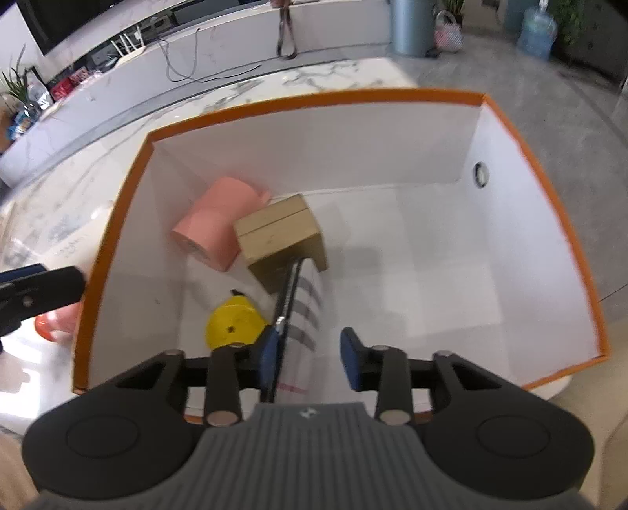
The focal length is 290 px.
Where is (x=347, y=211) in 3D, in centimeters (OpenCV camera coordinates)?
(3.7, -5.1, 28.1)

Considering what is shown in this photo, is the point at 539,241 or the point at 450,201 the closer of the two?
the point at 539,241

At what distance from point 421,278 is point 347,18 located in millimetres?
1628

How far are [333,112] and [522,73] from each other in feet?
6.039

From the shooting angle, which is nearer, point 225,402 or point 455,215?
point 225,402

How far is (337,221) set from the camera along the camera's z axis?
0.912 ft

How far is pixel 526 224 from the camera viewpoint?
170 mm

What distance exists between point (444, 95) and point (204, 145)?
0.206m

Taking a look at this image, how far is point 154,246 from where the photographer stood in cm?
22.1

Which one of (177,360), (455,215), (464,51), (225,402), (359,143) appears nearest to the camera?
(225,402)

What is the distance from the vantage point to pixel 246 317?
0.225m

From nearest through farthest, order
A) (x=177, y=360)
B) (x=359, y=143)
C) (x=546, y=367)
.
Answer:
(x=177, y=360)
(x=546, y=367)
(x=359, y=143)

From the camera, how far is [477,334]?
21.0 centimetres

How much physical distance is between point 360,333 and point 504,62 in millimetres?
1969

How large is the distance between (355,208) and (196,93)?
4.805 feet

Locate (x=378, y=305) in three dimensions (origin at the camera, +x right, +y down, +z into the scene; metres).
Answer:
(0.057, 0.033, 0.236)

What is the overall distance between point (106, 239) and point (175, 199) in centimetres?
10.7

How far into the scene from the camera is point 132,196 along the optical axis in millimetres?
195

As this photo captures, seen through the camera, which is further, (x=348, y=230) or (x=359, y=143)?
(x=348, y=230)

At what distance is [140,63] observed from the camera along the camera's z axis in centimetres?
115.8

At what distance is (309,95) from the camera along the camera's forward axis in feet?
0.651

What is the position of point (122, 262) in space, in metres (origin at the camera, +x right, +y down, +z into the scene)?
(-0.132, -0.001, 0.179)

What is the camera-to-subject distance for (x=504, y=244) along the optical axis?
205 mm
